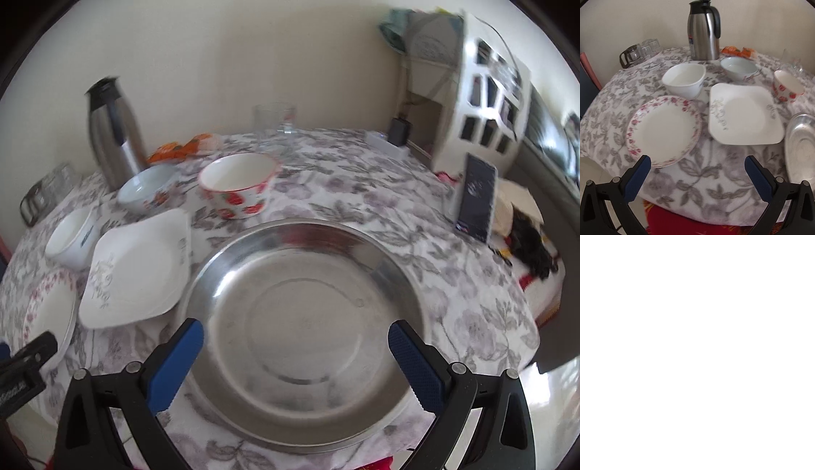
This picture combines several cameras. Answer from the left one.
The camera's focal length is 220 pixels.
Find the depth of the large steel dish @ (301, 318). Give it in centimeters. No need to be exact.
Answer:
I'd estimate 21 centimeters.
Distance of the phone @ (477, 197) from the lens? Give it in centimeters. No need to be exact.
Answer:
Approximately 27 centimeters.
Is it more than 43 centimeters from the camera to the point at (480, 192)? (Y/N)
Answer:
N.
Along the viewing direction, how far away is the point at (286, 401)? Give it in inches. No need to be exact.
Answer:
Somewhere near 6 inches.
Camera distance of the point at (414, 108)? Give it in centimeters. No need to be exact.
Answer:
It's 52 centimeters away.
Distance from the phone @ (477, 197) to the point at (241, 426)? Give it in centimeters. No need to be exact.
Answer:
Just about 44 centimeters.
